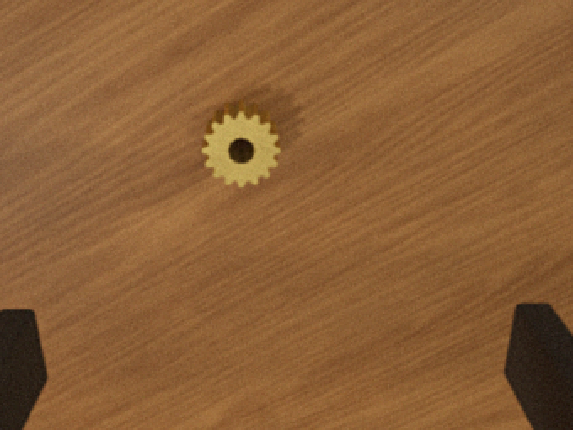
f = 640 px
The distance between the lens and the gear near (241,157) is 252 mm.
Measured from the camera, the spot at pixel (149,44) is 243 mm away.
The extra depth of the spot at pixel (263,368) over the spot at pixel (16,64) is 67 mm.
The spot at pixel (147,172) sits 264 mm from the camera.
